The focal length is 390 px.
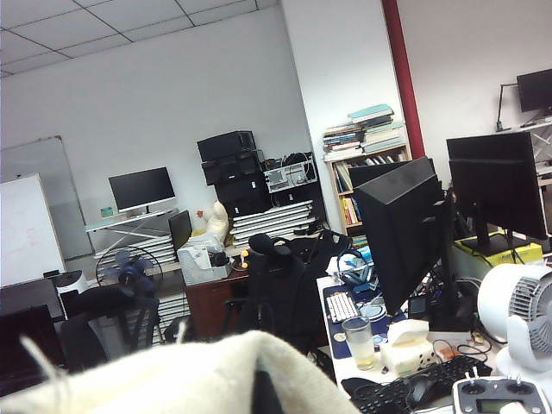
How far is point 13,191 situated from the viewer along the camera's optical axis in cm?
328.4

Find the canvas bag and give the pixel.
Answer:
(172,375)

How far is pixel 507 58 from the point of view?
377.9cm

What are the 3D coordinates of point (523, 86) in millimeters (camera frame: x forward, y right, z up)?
(3786, 2327, 1145)

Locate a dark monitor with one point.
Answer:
(405,233)

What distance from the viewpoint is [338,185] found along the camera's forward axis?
10.773ft

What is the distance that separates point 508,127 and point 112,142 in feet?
12.675

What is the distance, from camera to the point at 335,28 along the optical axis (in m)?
3.241

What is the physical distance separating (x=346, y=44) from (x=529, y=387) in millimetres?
2986

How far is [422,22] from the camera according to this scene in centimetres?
371.7

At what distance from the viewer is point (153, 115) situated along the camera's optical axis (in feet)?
12.373

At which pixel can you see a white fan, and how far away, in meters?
(517, 319), 0.899 meters

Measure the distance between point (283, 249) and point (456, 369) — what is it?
890mm

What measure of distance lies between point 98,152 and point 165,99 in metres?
0.824

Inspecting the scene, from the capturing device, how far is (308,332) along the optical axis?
7.222ft

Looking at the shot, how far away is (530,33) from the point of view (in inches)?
147.59

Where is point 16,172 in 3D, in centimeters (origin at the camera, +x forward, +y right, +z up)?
(379.8, -254.7, 31.7)
